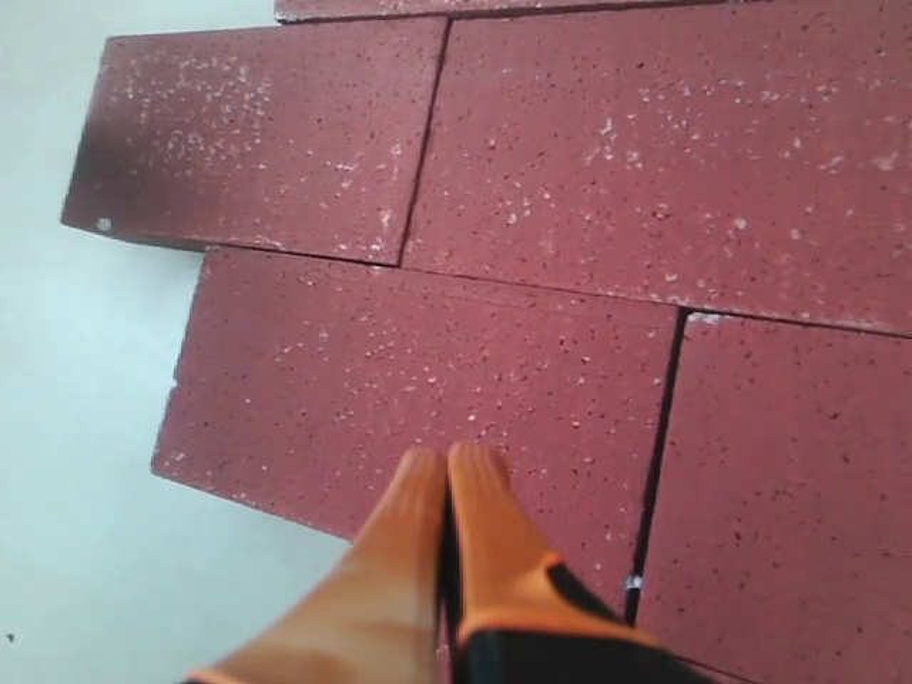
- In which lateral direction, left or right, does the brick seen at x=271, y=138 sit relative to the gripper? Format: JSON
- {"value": "left"}
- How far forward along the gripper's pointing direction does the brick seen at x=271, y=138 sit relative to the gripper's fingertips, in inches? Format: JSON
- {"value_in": 10.8}
